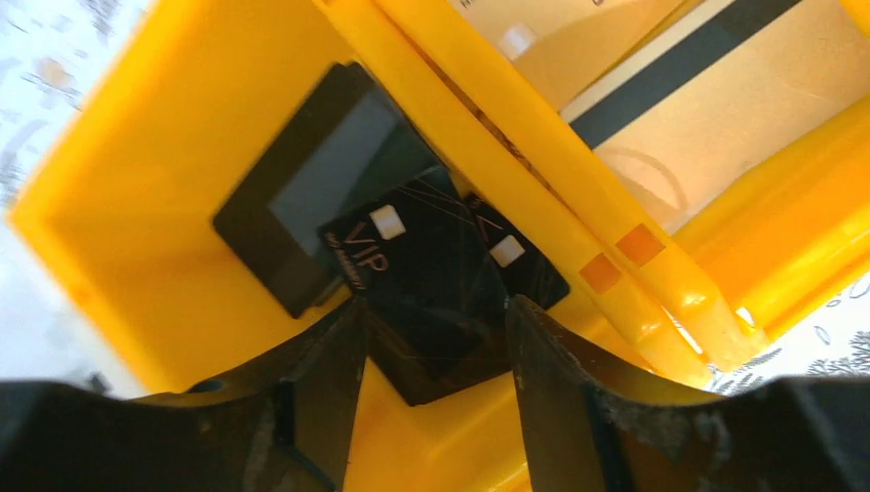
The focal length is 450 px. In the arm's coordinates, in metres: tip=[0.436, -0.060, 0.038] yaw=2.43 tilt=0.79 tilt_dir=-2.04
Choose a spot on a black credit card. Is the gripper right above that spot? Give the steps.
Black credit card: pixel (414, 263)
Where the gripper would land: (441, 301)
Error right in the image ≈ -0.009 m
Error up in the image ≈ 0.013 m
Image right, in the arm's axes = (cos(yaw), sin(yaw)) = (cos(2.43), sin(2.43)) = (-0.757, 0.653)
Image up, in the arm's axes = (-sin(yaw), cos(yaw)) = (-0.653, -0.757)
Move = error right × image right + error up × image up = -0.009 × (-0.757, 0.653) + 0.013 × (-0.653, -0.757) = (-0.002, -0.016) m
Goal = tip + move = (0.436, -0.060) + (-0.002, -0.016) = (0.434, -0.076) m
Length of the move = √((-0.002)² + (-0.016)²) = 0.016 m
Lined up (within 0.02 m)? 0.016 < 0.02, so yes
